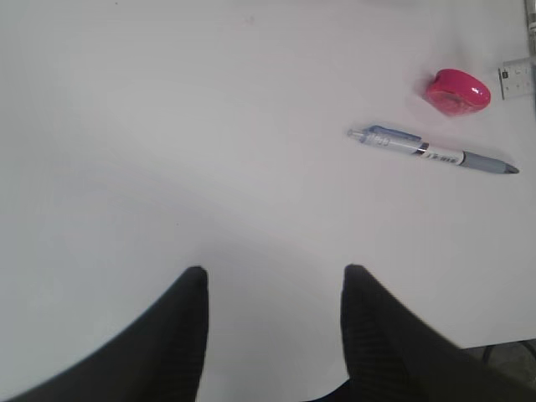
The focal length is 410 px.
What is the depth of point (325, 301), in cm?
31.8
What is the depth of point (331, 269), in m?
0.318
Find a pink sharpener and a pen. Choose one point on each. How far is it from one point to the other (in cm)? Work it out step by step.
Pink sharpener: at (457, 90), depth ~ 29.6 cm
Pen: at (430, 151), depth ~ 31.8 cm
Offset in the image plane ~ 4.2 cm
Depth offset = 31.8 - 29.6 = 2.2 cm
Distance = sqrt(offset in the image plane**2 + depth offset**2) = sqrt(4.2**2 + 2.2**2) = 4.7 cm
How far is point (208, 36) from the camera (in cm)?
28.8
